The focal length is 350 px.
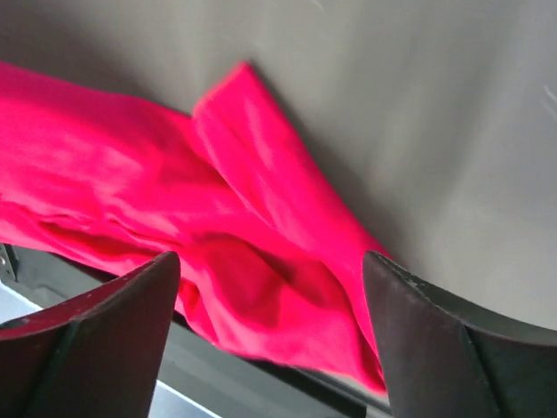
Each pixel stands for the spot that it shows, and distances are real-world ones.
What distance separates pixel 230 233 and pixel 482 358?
183mm

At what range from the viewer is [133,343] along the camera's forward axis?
0.332 feet

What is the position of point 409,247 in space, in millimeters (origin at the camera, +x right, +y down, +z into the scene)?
(76, 22, 200)

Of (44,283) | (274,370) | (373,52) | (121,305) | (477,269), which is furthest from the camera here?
(44,283)

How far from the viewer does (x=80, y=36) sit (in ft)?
0.740

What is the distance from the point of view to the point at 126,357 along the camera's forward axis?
9.7cm

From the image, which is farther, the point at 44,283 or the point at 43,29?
the point at 44,283

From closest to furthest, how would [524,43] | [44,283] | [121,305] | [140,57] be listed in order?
[121,305] → [524,43] → [140,57] → [44,283]

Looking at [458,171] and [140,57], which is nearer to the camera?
[458,171]

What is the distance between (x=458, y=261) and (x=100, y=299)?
179mm

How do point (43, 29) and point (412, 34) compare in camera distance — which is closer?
point (412, 34)

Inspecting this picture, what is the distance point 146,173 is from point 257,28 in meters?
0.112

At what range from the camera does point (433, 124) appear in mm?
165

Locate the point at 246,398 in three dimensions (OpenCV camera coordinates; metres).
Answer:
(-0.033, 0.194, 0.352)

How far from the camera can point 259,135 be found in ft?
0.616

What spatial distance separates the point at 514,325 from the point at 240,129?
0.504 ft

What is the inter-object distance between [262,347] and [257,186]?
99mm

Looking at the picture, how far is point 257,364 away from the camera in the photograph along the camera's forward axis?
1.048 ft

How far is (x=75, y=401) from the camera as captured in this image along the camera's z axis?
0.236 ft

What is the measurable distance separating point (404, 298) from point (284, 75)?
130 millimetres

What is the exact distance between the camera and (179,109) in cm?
22.1

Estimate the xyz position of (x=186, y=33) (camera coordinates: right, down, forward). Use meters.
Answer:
(-0.051, -0.098, 0.194)

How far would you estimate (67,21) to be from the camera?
0.224 m
